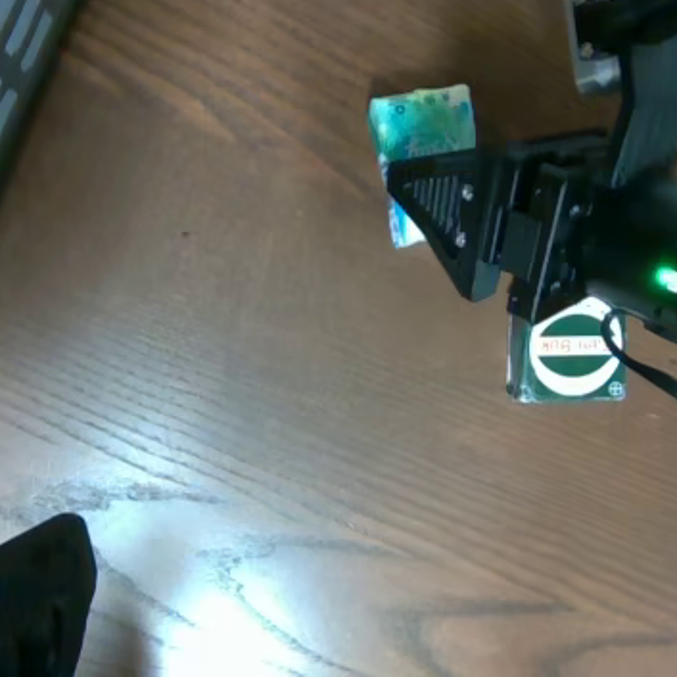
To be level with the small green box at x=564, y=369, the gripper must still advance 230 millimetres.
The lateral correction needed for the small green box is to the right.
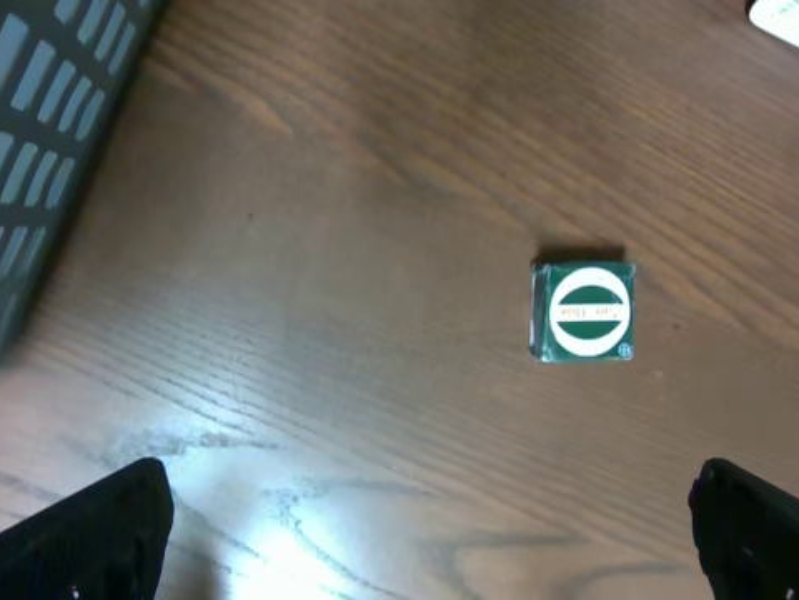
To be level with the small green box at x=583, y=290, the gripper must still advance 240 millimetres.
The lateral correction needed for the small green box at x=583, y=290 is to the right.
